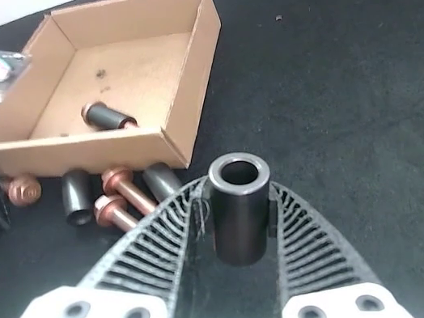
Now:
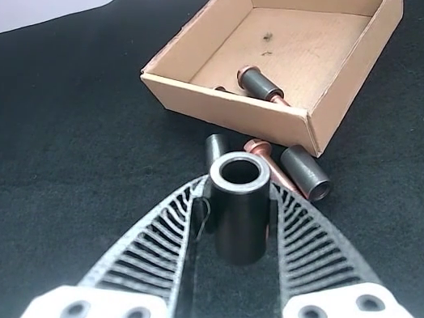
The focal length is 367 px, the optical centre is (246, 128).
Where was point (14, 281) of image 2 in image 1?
out of view
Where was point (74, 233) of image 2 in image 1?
out of view
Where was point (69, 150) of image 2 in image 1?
out of view
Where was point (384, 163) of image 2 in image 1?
hidden
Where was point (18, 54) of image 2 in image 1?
out of view
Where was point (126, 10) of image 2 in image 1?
out of view
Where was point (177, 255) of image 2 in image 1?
on the gripper
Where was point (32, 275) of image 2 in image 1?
out of view
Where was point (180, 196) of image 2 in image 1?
on the gripper
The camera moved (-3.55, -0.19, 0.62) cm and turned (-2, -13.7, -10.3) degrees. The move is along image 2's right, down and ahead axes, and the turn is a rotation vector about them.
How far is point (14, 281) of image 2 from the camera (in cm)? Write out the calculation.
Match in image 1: out of view, so can't triangulate
Estimated depth ≈ 26.0 cm
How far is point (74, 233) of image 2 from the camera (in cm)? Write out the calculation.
Match in image 1: out of view, so can't triangulate
Estimated depth ≈ 27.0 cm
